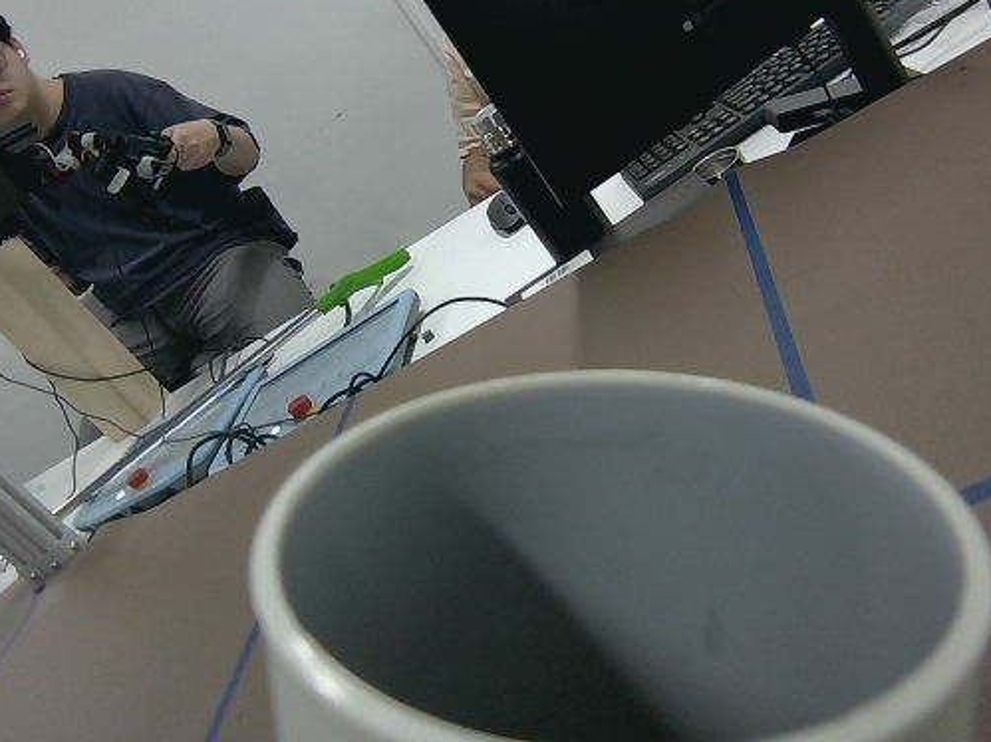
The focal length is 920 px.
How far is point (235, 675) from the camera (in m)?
0.589
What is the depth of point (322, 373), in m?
1.208
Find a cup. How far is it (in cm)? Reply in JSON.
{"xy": [559, 554], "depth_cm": 17.2}
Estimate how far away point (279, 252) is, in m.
1.960
